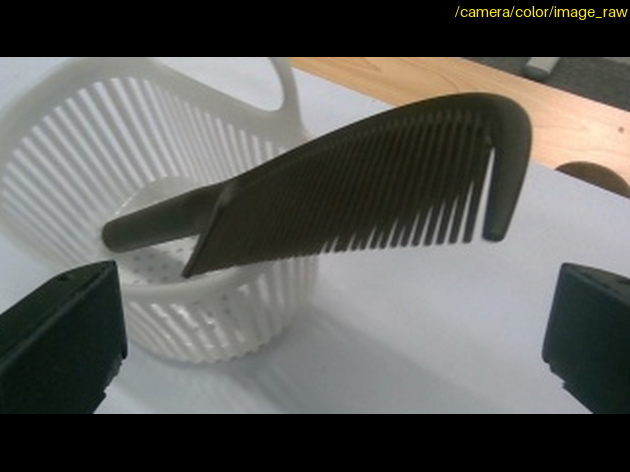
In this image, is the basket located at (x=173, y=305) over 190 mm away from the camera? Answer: no
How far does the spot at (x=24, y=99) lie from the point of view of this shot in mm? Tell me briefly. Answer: About 177 mm.
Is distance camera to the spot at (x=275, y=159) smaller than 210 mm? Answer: yes
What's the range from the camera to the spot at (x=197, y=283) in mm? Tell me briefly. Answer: Maybe 128 mm.
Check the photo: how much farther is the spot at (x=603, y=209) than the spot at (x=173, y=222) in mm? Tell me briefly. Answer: 72 mm farther.
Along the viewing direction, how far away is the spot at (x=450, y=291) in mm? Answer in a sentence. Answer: The depth is 223 mm.
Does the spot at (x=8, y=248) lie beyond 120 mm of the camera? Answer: yes
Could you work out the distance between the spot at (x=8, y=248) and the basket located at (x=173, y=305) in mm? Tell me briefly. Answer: ~179 mm
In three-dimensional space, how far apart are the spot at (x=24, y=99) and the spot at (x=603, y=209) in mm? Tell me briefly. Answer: roughly 297 mm
